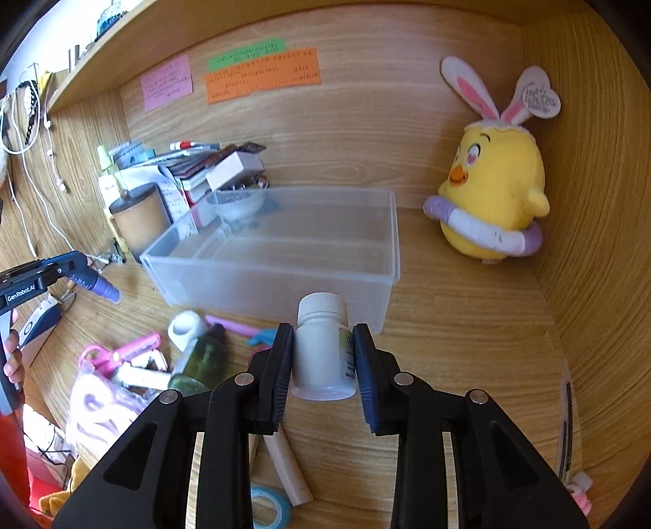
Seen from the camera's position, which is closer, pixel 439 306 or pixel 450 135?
pixel 439 306

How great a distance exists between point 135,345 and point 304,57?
0.434 meters

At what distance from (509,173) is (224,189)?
406 mm

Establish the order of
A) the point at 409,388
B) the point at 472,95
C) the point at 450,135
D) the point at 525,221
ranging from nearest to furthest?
1. the point at 409,388
2. the point at 525,221
3. the point at 472,95
4. the point at 450,135

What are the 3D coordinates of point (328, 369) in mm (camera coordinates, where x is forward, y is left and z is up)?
(98, -4, -41)

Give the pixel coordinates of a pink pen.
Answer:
[232,324]

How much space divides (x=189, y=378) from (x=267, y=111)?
0.393m

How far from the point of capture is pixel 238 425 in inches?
2.27

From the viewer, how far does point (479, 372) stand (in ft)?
0.568

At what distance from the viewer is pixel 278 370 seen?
85 millimetres

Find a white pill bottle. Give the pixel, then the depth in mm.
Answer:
[322, 350], 104 mm

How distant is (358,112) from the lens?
1.055ft

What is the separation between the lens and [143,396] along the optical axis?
168 millimetres

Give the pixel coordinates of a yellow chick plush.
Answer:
[492,183]

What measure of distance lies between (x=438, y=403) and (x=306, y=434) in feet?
0.415

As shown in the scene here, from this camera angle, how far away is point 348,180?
39.7cm

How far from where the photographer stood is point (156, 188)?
1.039ft

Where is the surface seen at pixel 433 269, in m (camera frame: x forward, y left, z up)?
(0.281, -0.136, 0.000)

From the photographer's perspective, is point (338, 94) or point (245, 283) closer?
point (245, 283)

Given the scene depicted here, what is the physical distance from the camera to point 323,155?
380 mm
